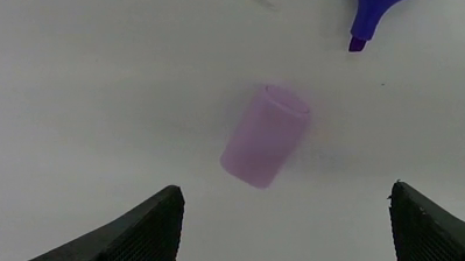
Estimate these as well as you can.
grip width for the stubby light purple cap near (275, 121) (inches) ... 1
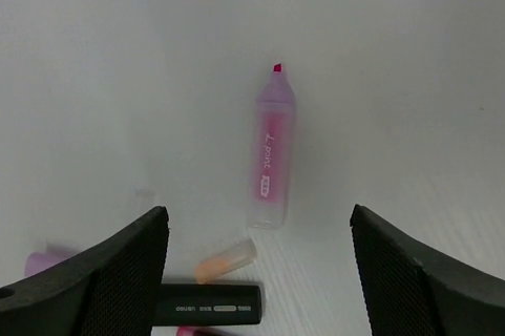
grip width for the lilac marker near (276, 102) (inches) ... 1
